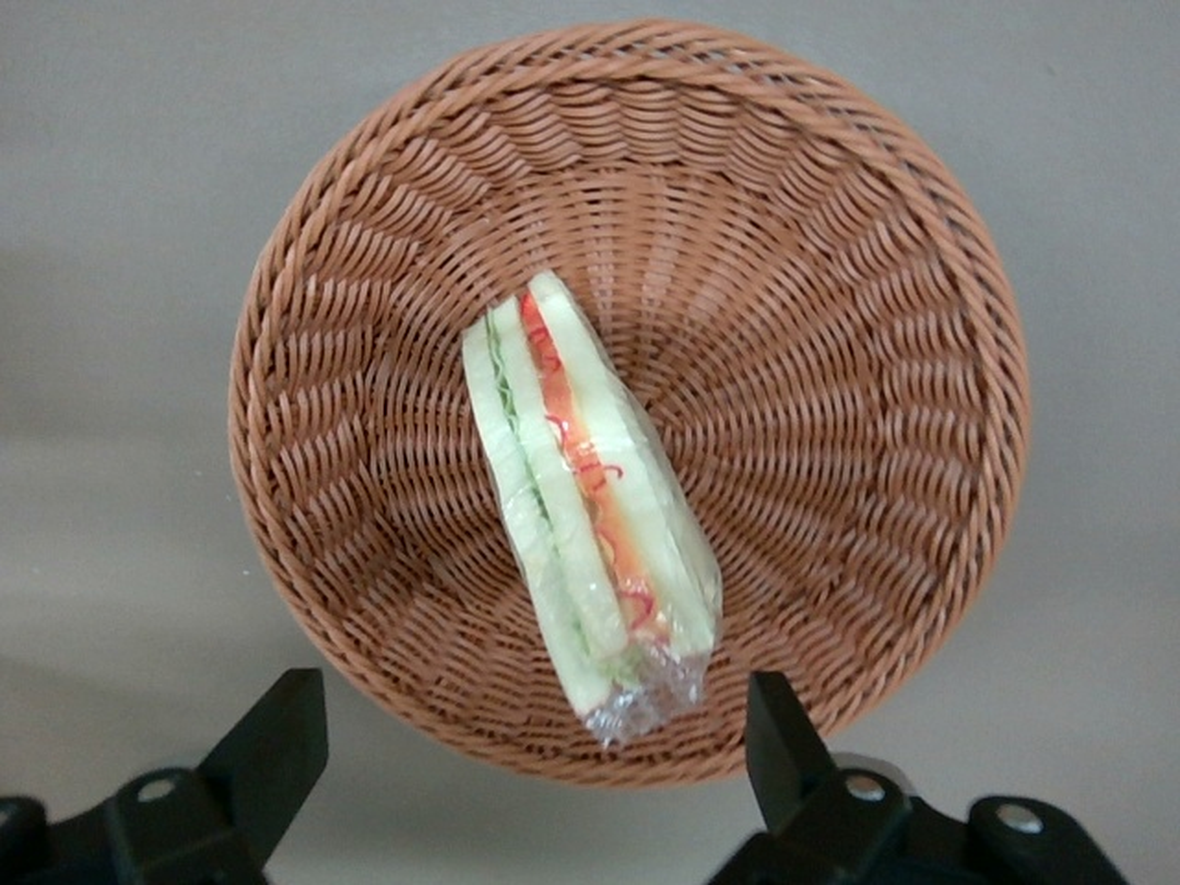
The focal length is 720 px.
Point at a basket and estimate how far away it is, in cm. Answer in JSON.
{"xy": [832, 367], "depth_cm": 29.1}
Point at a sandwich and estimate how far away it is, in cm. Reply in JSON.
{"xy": [587, 509], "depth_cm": 22.5}
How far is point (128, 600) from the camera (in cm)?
35.0
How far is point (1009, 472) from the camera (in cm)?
25.8
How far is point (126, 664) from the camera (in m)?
0.361
